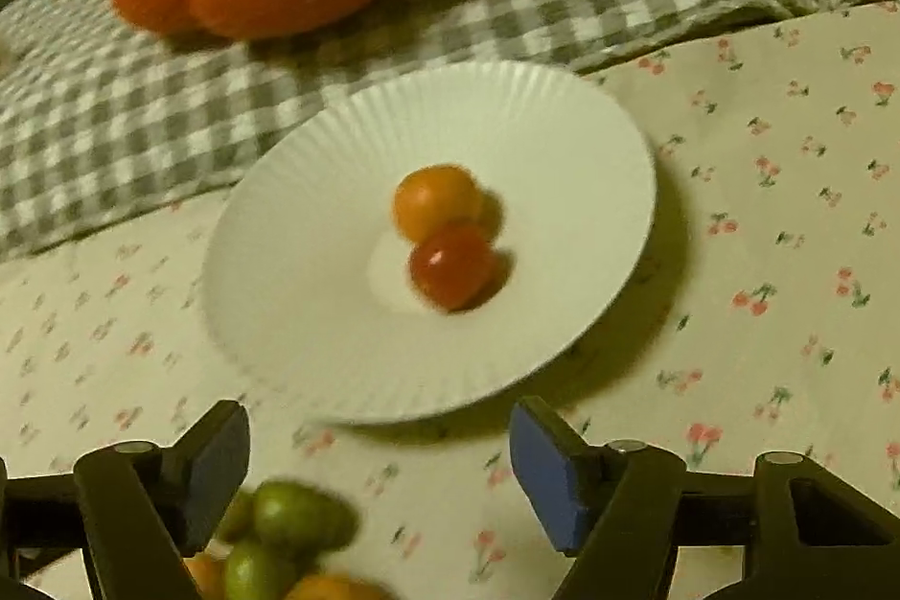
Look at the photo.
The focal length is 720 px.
Operator: Compared to the red tomato at [451, 265], is the white plate at [312, 305] more to the left or to the right in this photo?
Robot: left
Operator: The red tomato at [451, 265] doesn't move. Which way, right or left, does the cherry-print cloth at [893, 261] need to travel in the image to reach it?
Robot: left
Operator: Toward the orange fruit at [435, 196]: must the cherry-print cloth at [893, 261] shift left or right in the frame?
Robot: left
Operator: When the orange fruit at [435, 196] is moved to the white plate at [312, 305], is the motion up or down in the image?
Robot: down
